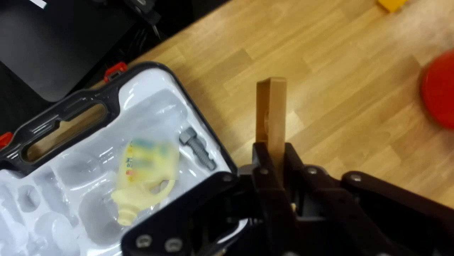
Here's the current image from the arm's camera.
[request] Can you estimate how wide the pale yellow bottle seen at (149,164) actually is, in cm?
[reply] I'd put it at 5.4 cm.
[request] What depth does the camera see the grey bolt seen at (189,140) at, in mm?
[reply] Roughly 296 mm.
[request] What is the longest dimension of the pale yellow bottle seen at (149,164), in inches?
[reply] Approximately 3.4 in.
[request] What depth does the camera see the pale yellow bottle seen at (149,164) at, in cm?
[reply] That's 27.8 cm.
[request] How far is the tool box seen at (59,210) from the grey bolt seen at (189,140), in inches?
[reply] Estimated: 6.1 in.
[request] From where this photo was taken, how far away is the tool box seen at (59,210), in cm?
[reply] The depth is 27.8 cm.
